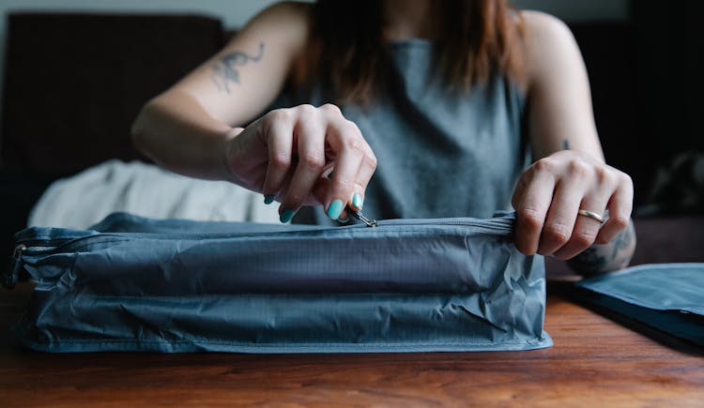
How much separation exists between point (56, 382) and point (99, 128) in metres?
2.02

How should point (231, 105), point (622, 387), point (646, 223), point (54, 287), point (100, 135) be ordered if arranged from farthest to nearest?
1. point (100, 135)
2. point (646, 223)
3. point (231, 105)
4. point (54, 287)
5. point (622, 387)

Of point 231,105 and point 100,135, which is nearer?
point 231,105

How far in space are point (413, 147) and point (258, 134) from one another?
0.51 m

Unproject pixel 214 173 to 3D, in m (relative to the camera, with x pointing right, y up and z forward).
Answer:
(-0.14, 0.03, 0.58)

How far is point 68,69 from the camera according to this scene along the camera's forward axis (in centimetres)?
219

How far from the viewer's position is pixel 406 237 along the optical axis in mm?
373

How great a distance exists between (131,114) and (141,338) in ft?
6.40

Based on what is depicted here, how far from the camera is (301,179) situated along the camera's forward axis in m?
0.41

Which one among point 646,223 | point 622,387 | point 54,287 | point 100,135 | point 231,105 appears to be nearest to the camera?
point 622,387

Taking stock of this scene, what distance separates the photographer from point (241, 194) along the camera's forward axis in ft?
4.73

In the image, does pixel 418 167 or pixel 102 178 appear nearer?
pixel 418 167

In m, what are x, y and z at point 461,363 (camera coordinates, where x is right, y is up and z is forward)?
(0.07, -0.10, 0.35)

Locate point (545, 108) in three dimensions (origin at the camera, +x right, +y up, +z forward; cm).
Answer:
(29, 14, 86)

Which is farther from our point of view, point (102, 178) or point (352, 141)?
point (102, 178)

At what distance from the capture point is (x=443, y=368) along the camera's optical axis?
0.34m

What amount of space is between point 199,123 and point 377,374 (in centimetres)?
40

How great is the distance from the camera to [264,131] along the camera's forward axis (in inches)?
16.8

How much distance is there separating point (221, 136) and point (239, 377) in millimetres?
286

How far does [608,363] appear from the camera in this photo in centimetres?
35

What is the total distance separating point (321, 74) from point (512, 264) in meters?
0.63

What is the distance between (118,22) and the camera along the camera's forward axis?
7.27 feet

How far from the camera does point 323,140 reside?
41 centimetres
